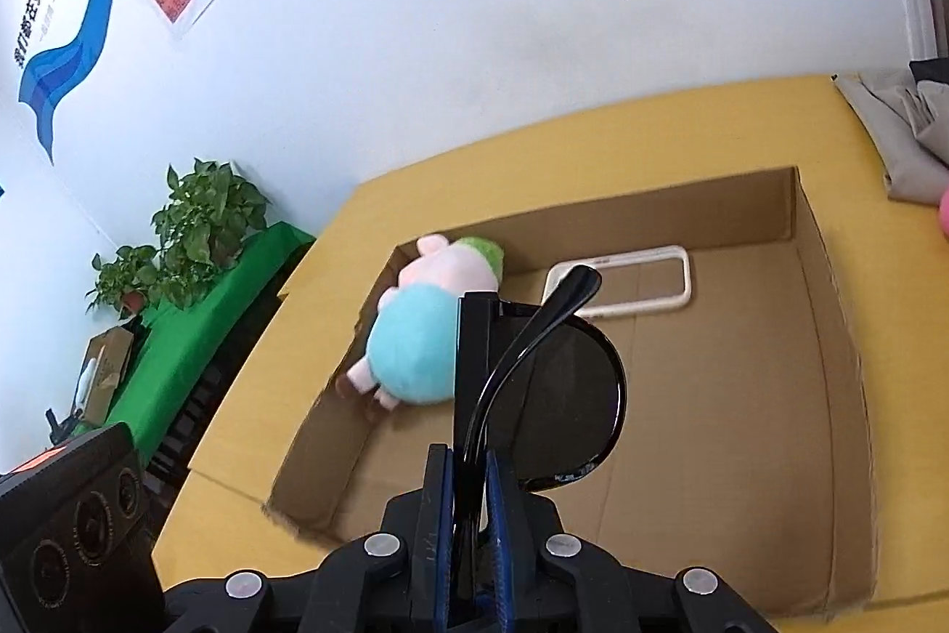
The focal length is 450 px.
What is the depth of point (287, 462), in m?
0.37
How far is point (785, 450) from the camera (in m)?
0.24
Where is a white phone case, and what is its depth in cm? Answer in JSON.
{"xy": [642, 292], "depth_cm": 38.6}
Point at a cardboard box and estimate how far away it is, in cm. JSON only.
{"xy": [824, 390], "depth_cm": 24.3}
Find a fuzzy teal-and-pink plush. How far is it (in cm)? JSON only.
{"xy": [425, 339], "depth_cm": 37.1}
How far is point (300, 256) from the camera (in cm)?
130.9
